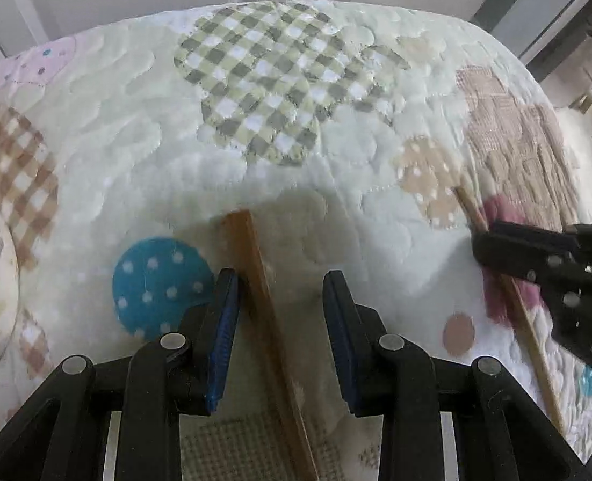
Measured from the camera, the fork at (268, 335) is 12.4 centimeters away.
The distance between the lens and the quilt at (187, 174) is 13.3 centimeters.
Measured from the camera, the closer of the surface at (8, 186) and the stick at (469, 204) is the surface at (8, 186).
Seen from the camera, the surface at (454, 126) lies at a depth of 17.1 centimeters.
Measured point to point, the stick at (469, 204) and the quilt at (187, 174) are 14.3 centimeters apart.
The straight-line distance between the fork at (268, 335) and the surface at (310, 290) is 2.5 centimeters.
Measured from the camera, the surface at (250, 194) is 13.7 centimeters away.
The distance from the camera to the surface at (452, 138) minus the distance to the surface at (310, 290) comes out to 3.5 centimeters.
